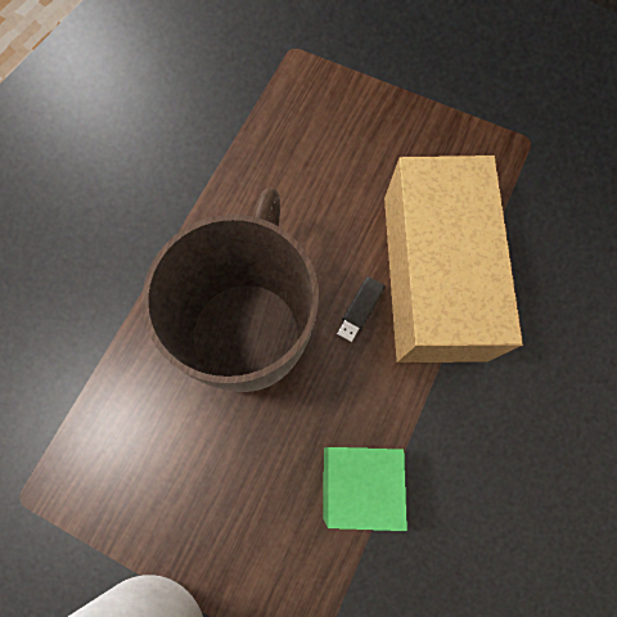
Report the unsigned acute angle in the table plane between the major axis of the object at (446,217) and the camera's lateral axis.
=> 89 degrees.
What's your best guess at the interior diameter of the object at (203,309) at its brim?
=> 9.1cm.
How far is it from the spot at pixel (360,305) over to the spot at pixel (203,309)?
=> 11.7cm.
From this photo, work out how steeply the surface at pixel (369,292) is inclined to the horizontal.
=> 1 degree.
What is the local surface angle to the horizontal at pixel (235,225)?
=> 87 degrees.
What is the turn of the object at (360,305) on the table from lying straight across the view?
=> 60 degrees.
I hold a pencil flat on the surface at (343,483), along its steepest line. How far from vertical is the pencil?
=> 90 degrees.
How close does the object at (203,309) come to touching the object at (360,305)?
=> 2.5cm.
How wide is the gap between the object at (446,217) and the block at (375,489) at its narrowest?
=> 6.2cm.
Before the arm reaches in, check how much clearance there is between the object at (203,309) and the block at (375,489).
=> 5.1cm.
